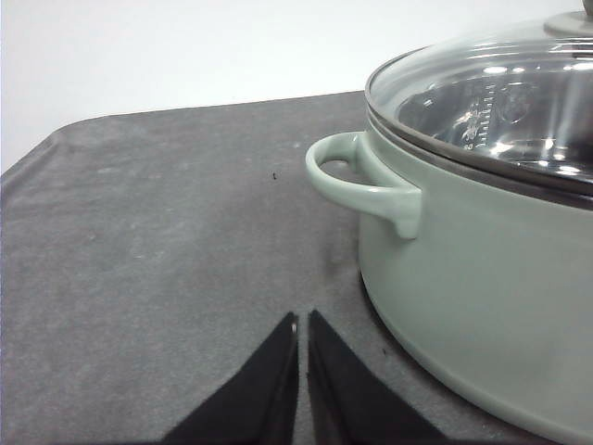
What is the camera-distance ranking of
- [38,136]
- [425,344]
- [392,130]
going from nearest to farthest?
[392,130] < [425,344] < [38,136]

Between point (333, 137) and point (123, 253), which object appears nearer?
point (333, 137)

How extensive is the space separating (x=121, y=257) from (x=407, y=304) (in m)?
0.27

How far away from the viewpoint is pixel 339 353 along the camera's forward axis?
99 millimetres

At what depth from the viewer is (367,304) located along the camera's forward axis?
297 mm

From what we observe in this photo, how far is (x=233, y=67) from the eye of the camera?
691 mm

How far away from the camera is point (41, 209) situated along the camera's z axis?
0.46 m

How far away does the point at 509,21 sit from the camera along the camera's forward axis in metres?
0.69

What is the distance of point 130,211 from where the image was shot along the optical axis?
1.441 ft

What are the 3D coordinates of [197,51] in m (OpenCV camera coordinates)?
(-0.176, -0.272, 0.674)

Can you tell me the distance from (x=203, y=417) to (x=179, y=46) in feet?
2.28

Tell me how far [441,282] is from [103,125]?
67.4cm

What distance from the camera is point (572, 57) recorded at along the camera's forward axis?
29.7 centimetres

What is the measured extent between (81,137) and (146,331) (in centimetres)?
48.0

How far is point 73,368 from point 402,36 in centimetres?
64.8

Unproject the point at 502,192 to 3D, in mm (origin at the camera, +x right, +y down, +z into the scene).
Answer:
(67, -10, 146)

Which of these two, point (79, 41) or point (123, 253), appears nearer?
point (123, 253)

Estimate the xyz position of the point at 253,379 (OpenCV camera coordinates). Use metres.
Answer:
(-0.011, 0.033, 0.087)

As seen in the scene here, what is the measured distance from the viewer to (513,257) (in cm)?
15.4

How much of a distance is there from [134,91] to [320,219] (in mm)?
476

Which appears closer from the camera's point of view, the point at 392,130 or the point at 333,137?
the point at 392,130

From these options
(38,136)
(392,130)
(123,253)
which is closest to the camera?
(392,130)

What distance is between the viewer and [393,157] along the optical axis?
0.19 metres
